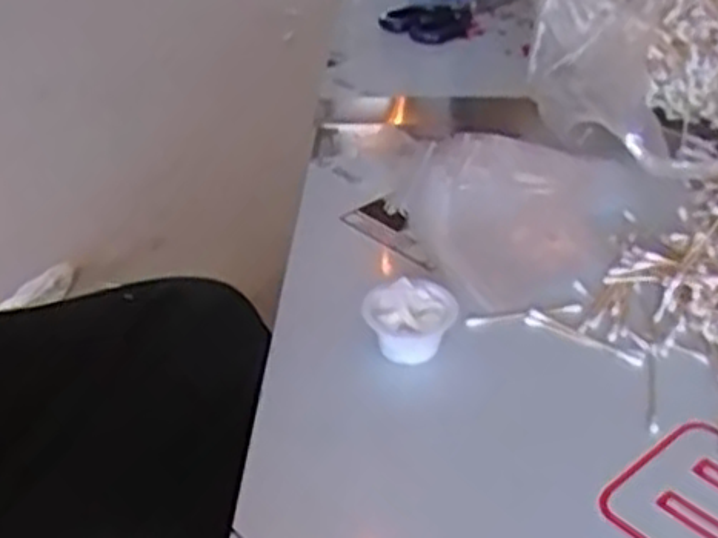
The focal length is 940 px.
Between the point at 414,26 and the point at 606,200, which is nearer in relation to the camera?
the point at 606,200

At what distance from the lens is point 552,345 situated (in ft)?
1.84

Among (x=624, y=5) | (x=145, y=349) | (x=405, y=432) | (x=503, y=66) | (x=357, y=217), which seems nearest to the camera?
(x=405, y=432)

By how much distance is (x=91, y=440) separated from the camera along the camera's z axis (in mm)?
608

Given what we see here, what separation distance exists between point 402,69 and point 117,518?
0.63 meters

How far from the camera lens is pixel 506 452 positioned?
0.50 meters

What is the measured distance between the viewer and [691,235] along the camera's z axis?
604 millimetres

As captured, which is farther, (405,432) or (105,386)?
(105,386)

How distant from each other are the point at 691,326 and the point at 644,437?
0.10 m

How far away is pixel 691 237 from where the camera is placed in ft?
1.98

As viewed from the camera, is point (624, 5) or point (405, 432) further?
point (624, 5)

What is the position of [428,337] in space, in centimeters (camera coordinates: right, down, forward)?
(3.9, 3.9, 53.7)

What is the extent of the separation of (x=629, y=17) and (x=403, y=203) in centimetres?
24.5

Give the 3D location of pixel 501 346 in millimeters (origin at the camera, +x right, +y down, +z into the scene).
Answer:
(85, 46, 565)

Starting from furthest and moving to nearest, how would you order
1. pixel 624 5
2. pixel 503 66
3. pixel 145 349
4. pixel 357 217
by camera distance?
pixel 503 66
pixel 624 5
pixel 357 217
pixel 145 349

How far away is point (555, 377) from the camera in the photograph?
0.54 metres

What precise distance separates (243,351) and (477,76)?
491mm

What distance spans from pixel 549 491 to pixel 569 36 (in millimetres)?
431

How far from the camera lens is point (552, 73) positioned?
2.549ft

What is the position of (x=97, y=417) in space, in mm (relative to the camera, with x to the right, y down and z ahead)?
(-170, 97, 606)

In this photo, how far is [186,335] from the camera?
0.58 meters

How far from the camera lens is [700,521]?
0.45 m

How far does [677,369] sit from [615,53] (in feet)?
1.08
